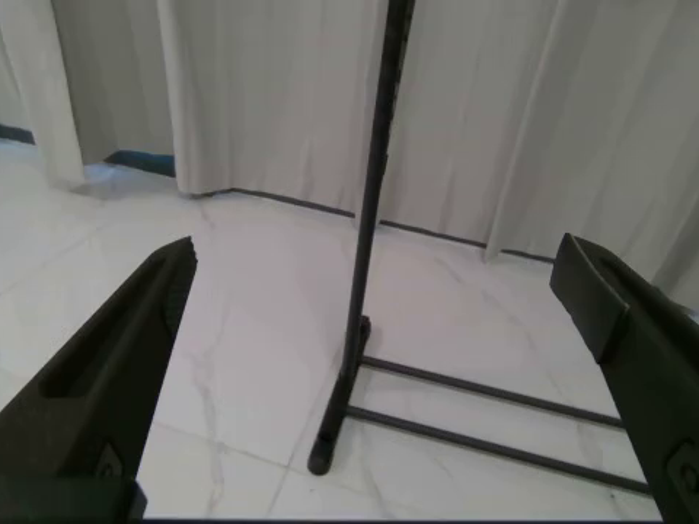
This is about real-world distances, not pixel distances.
Q1. How long would a straight line from point (x=150, y=191) to point (x=674, y=255) be? Tell me briefly.
A1. Close to 1.60 m.

Q2. Depth check: is point (x=674, y=255) in front of point (x=436, y=370) from the camera's point of view? Yes or no?
A2. no

Q3. camera distance: point (x=257, y=408) less than point (x=41, y=227)? Yes or no?
A3. yes

Q4. Given point (x=328, y=440) and point (x=150, y=191), return the one closer to the camera. Tell me briefly.
A4. Point (x=328, y=440), I think.

Q5. Find the real distance, not the image one, between point (x=673, y=197) and point (x=436, y=370). Tell me briefly.
A5. Just about 0.81 m.

Q6. Estimate the camera's range to point (x=673, y=197). Tell me briefly.
A6. Approximately 1.26 m.

